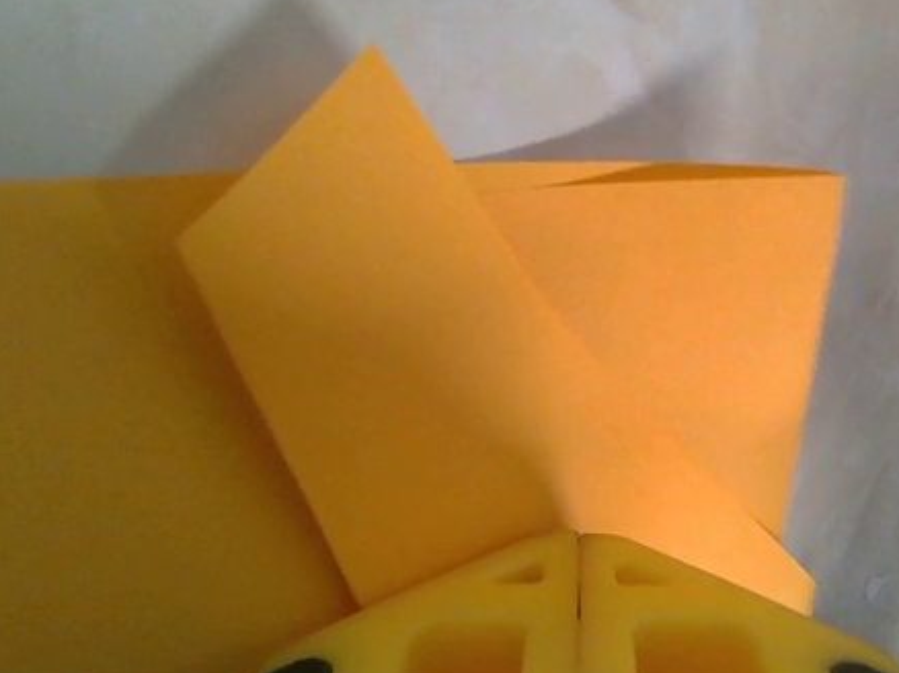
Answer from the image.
To point right at the paper located at [399, 399], I need to shift 1.6 cm left and 3.1 cm up.
The distance between the lens and the paper located at [399, 399] is 7.2 cm.
